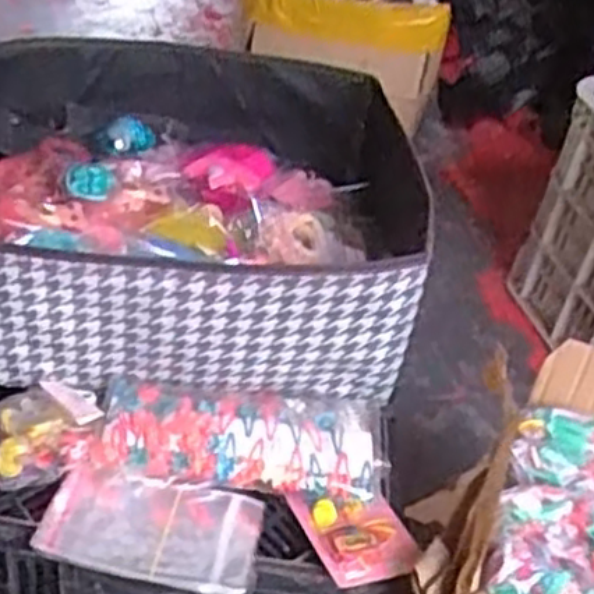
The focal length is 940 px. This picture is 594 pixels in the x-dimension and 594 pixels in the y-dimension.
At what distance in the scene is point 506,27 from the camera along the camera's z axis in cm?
142.6

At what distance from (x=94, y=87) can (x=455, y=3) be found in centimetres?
60.6

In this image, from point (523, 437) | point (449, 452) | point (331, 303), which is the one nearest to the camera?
point (331, 303)

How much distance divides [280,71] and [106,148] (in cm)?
19.4

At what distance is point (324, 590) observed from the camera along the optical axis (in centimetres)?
72.5

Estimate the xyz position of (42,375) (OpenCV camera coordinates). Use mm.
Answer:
(-220, 68, 790)

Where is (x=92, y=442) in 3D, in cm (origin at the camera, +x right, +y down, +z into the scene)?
(-16.6, 11.9, 74.5)

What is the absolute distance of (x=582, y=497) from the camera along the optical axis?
0.791 metres

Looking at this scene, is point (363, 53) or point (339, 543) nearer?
point (339, 543)

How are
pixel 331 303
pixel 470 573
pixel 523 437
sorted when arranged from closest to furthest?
1. pixel 470 573
2. pixel 331 303
3. pixel 523 437

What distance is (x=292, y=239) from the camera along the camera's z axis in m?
0.848

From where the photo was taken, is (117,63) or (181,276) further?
(117,63)

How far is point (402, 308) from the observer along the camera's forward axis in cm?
76.3

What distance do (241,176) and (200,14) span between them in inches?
41.25

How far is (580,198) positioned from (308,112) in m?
0.381

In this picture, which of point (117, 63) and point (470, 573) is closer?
point (470, 573)

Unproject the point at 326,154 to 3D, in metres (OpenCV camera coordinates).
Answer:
(0.030, -0.150, 1.003)

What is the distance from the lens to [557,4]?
4.710ft

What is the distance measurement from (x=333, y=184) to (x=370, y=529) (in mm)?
382

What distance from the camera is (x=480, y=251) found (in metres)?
1.387

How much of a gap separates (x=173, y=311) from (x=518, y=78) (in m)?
0.972

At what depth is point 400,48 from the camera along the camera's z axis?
4.537 feet

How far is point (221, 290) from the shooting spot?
0.711 meters
